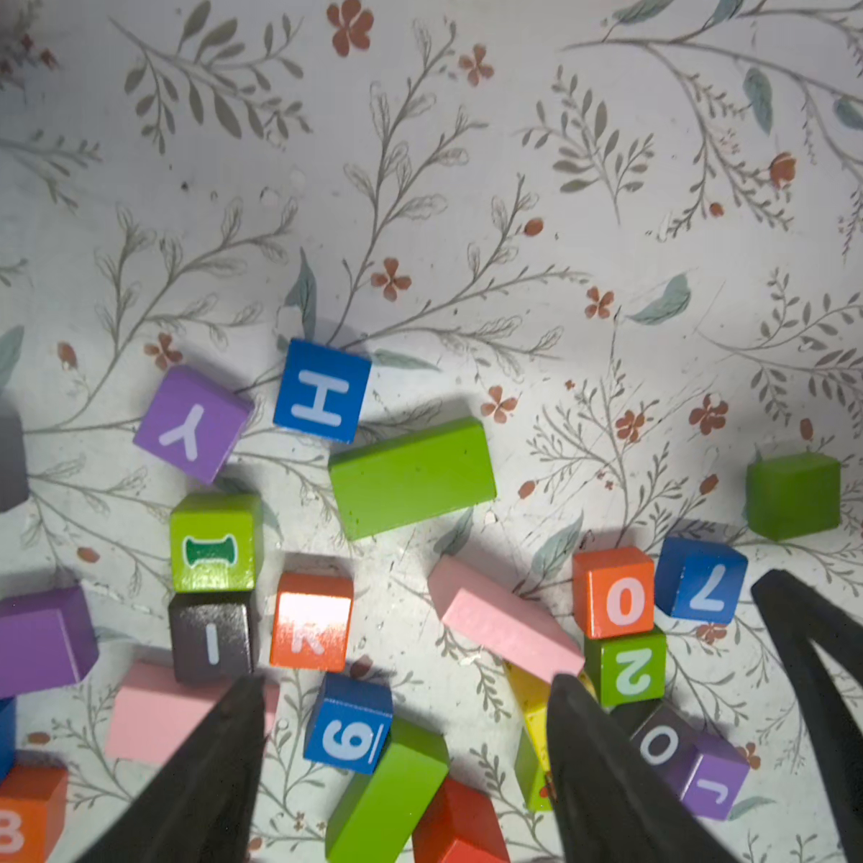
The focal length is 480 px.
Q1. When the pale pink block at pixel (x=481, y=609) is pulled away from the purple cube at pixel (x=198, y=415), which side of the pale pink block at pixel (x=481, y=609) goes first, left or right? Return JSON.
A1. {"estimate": "right"}

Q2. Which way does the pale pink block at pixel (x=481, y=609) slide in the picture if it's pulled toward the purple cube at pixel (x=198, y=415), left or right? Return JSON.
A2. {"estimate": "left"}

